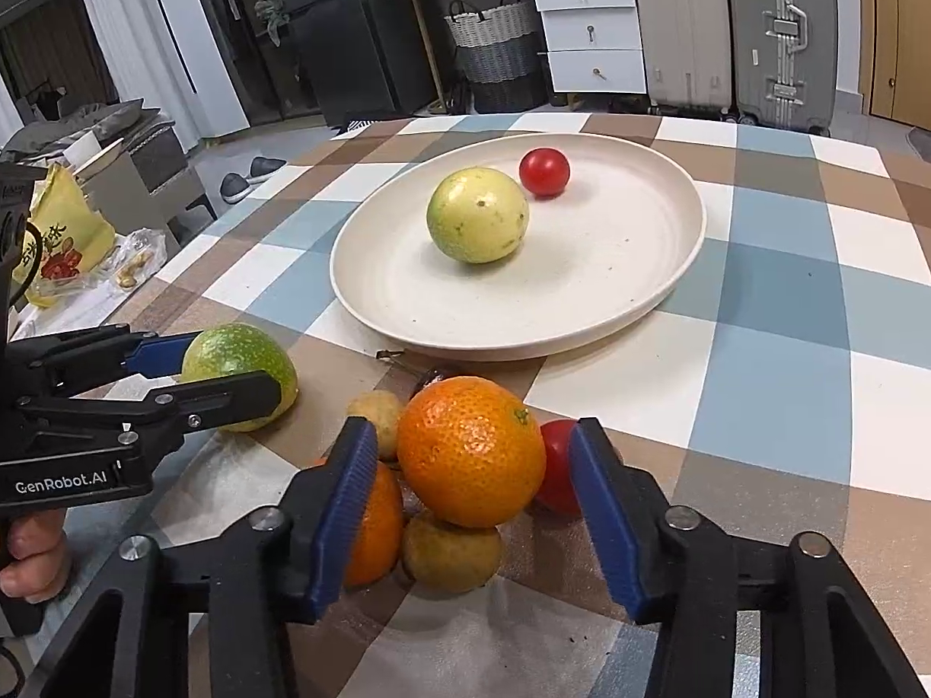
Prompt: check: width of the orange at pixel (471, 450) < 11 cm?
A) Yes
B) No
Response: A)

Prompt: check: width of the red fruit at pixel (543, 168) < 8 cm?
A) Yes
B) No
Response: A)

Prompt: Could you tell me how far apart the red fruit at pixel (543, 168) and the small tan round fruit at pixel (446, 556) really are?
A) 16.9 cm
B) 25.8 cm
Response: B)

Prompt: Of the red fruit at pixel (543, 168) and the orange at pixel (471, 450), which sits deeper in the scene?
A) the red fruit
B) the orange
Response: A)

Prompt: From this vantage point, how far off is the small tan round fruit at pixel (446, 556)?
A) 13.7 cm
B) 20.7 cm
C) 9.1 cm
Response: A)

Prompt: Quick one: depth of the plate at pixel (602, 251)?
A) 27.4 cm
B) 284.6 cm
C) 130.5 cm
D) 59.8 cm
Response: A)

